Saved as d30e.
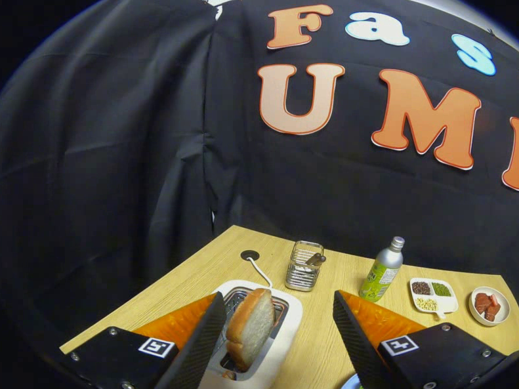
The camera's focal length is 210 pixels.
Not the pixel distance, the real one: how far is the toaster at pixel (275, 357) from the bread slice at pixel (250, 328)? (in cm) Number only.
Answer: 6
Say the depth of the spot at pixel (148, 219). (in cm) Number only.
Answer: 77
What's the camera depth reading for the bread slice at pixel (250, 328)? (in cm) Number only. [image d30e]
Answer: 15
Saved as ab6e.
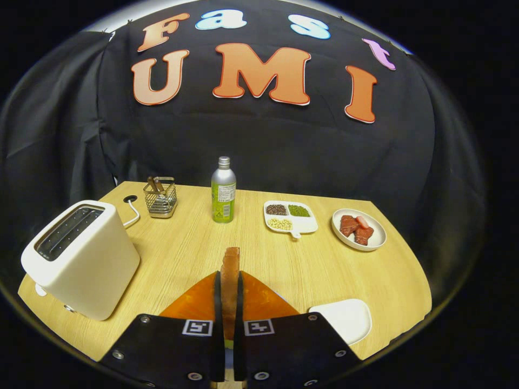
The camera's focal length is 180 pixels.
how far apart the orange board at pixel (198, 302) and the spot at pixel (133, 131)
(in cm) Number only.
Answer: 98
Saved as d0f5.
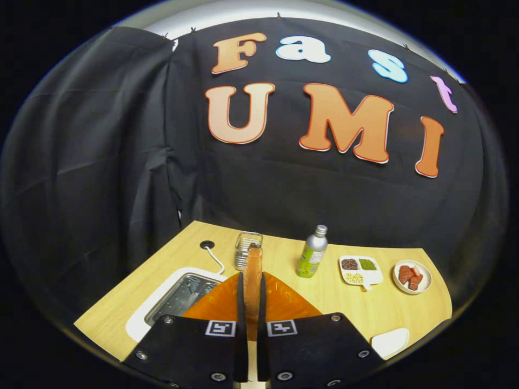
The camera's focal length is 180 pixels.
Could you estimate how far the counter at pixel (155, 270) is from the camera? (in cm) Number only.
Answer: 43
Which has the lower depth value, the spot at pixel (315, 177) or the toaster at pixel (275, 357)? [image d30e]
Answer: toaster at pixel (275, 357)
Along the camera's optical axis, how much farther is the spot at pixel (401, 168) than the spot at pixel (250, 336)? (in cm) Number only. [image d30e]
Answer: 43
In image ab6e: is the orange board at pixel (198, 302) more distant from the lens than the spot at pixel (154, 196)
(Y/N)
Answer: N
